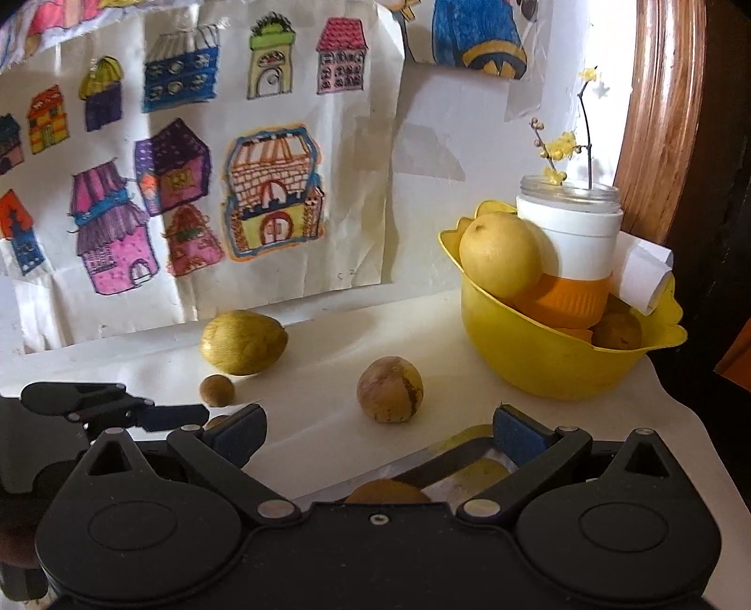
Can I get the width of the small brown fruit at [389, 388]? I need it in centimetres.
4.7 centimetres
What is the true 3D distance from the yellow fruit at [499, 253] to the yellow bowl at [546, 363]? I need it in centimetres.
8.5 centimetres
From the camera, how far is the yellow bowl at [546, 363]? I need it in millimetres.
219 millimetres
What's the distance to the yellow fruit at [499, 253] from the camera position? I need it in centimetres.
19.3 centimetres
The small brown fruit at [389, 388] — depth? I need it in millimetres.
234 millimetres
